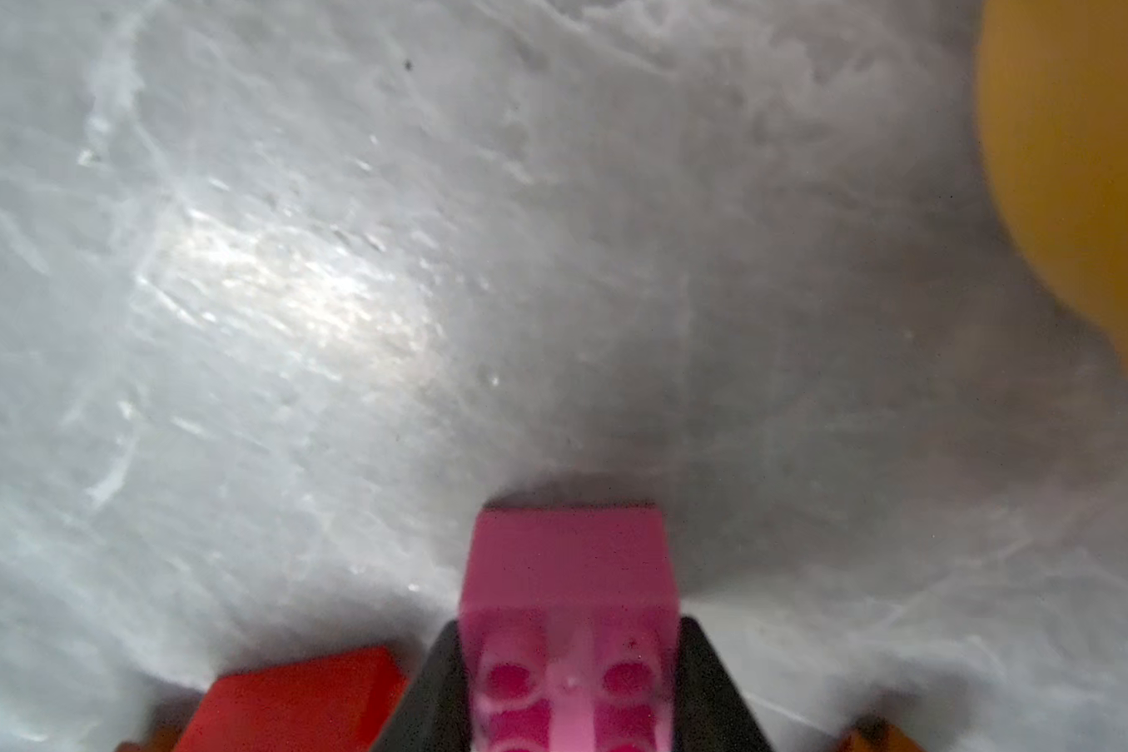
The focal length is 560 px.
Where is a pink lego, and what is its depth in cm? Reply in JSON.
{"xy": [569, 592], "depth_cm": 8.2}
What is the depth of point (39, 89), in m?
0.07
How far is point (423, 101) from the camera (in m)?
0.07
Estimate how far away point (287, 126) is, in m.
0.07
